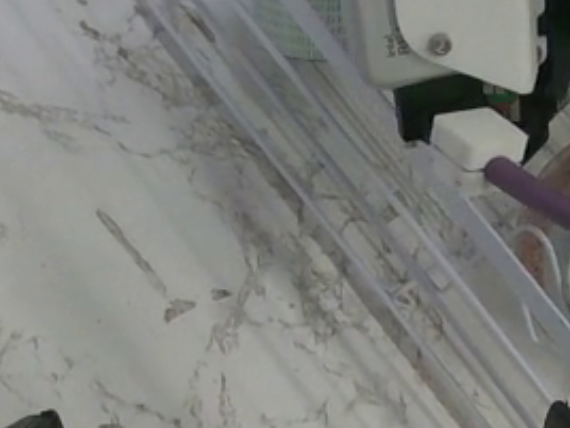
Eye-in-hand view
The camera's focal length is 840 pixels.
The point at (188, 337) is how far from the camera in centimetres? Answer in a sentence.
The point at (188, 337) sits about 36 cm away.
How much distance separates the camera from the point at (135, 226) in centimetres? Tell me briefly.
38 cm.
What's the range from the camera to the point at (20, 28) in centimetres? Tell me briefly.
41 cm, roughly.
How far does the point at (447, 54) lie from the point of view of this shot in centimetres? Answer in a sentence.
It's 22 cm away.
i need the depth for the point at (458, 171)
Use centimetres. Answer in a sentence.
I'd say 21 cm.
Depth of the point at (479, 77) from the viewer in centimetres? Tell me briefly.
22 cm, roughly.
What's the camera depth reading for the point at (479, 360) in centimetres? Tell me briefly.
Looks like 40 cm.
What is the distance between the point at (479, 360) and the point at (479, 77), measured point to point in centimetres? Answer in a sentence.
I get 21 cm.
